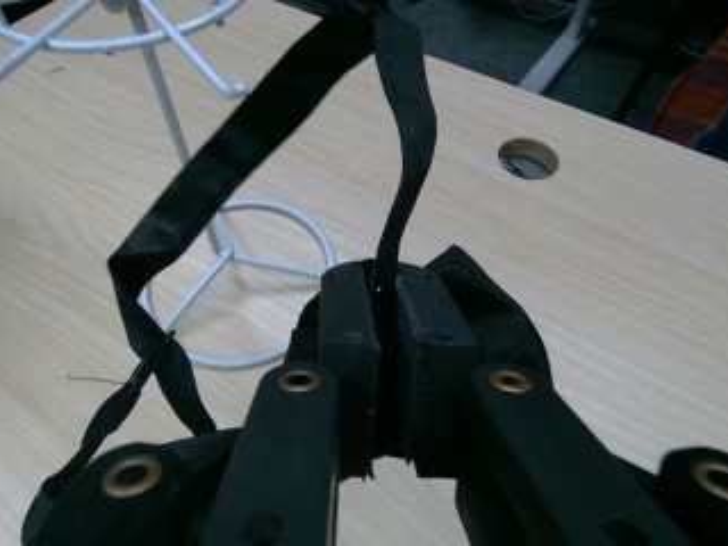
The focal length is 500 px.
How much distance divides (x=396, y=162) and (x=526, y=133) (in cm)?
11.8

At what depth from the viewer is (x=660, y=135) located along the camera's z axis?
40.55 inches

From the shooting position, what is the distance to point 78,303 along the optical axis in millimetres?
328

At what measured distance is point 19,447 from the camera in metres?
0.28

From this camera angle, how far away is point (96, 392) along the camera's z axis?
0.29m

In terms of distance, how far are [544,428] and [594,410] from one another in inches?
10.81

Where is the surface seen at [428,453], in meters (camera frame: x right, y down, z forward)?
(0.010, 0.028, 0.078)

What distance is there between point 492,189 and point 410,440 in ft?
1.12

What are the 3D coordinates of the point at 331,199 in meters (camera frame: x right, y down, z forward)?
(-0.026, -0.058, 0.386)

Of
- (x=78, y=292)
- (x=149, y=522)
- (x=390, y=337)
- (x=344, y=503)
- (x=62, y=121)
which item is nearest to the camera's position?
(x=149, y=522)

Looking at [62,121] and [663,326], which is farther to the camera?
[62,121]

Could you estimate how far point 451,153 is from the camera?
1.365 feet

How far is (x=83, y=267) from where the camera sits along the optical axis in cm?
34.4

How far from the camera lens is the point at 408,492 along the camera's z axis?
27.3 centimetres

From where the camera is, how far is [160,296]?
0.33 meters

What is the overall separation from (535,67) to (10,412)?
1540mm

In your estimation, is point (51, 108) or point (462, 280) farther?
point (51, 108)
